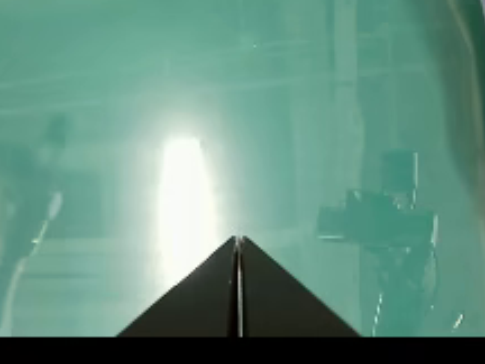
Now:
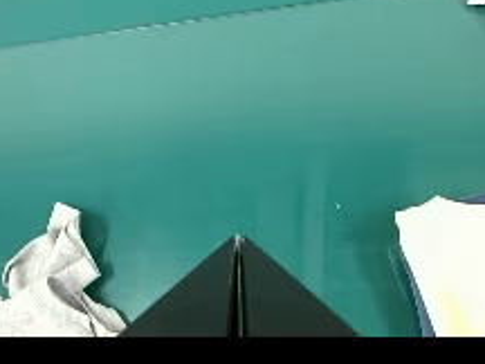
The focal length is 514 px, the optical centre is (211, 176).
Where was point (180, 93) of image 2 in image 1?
out of view
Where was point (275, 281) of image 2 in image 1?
on the gripper
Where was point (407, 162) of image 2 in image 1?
out of view
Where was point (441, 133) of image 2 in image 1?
out of view
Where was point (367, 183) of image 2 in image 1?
out of view
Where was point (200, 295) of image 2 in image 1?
on the gripper
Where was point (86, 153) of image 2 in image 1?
out of view
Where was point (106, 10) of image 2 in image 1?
out of view
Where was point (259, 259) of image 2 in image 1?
on the gripper
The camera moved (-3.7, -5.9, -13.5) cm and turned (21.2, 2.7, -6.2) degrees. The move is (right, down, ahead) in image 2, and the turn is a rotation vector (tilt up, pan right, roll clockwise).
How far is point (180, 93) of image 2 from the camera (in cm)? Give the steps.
Same point in image 1: out of view, so can't triangulate
Depth by eye: about 63.4 cm
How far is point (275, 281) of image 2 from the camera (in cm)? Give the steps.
Same point in image 1: it moves with the camera, so can't triangulate
Depth by eye: about 12.9 cm
